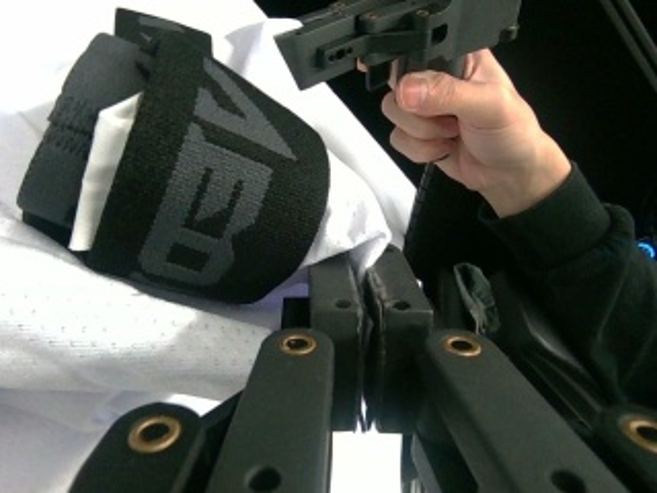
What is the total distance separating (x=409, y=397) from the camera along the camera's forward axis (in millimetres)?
83

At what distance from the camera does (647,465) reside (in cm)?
5.2

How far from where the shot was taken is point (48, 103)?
173mm

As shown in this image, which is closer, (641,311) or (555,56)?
(641,311)

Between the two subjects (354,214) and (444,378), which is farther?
(354,214)

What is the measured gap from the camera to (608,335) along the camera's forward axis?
0.332m

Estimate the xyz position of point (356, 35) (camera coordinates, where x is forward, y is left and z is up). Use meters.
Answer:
(0.197, -0.012, 0.093)

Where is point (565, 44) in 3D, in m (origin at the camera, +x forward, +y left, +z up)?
(0.929, -0.487, 0.416)

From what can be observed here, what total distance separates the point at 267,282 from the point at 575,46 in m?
1.064

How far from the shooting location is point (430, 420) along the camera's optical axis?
0.075 m

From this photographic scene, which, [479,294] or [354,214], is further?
[479,294]

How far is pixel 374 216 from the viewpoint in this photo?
0.381 feet

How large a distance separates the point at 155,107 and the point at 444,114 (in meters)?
0.203

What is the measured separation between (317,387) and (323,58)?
0.163 meters

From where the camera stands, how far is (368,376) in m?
0.084

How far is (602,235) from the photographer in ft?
1.016

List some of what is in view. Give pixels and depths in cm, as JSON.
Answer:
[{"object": "lettered waistband", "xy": [206, 175], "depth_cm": 8.3}]

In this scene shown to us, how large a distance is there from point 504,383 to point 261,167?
56 mm
